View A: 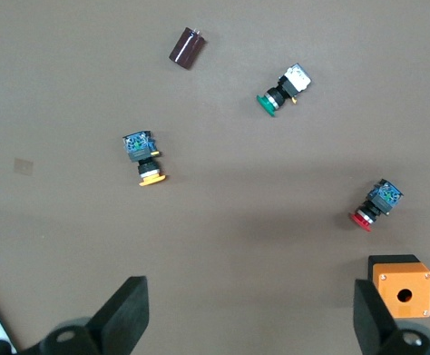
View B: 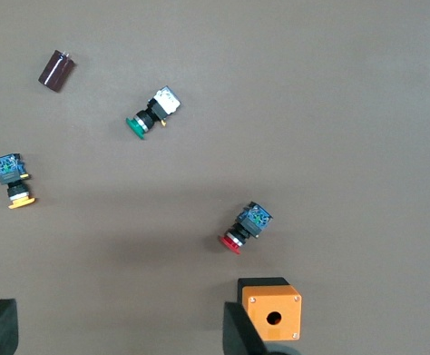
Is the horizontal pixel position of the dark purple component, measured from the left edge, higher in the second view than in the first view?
no
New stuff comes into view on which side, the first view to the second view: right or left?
right
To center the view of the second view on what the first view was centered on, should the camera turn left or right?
left
